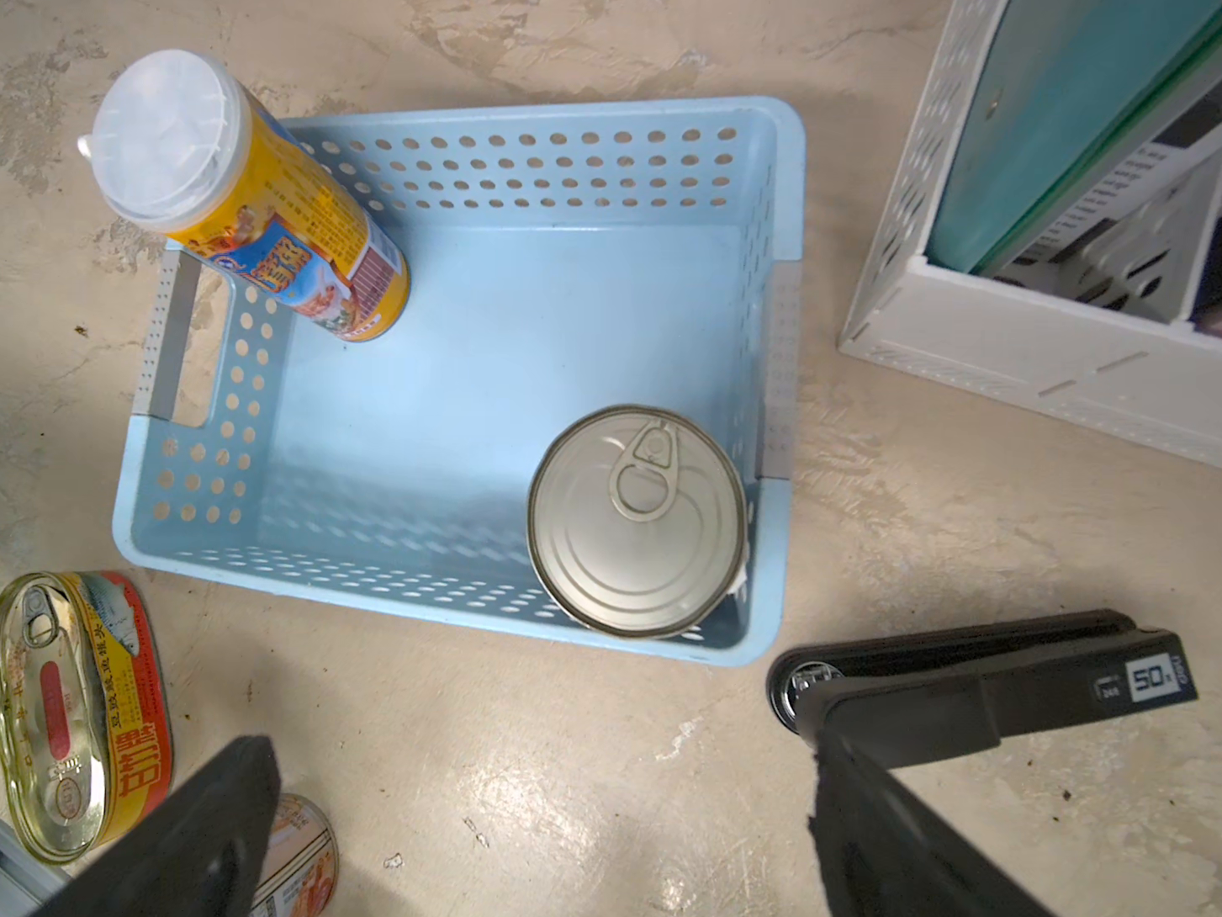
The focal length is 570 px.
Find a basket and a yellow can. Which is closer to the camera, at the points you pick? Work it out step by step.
Basket: at (597, 232), depth: about 33.0 cm
Yellow can: at (205, 172), depth: about 20.9 cm
Comparison: 20.9 < 33.0
Answer: yellow can
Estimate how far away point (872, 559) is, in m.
0.276
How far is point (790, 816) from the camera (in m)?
0.269
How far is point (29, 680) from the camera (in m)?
0.324
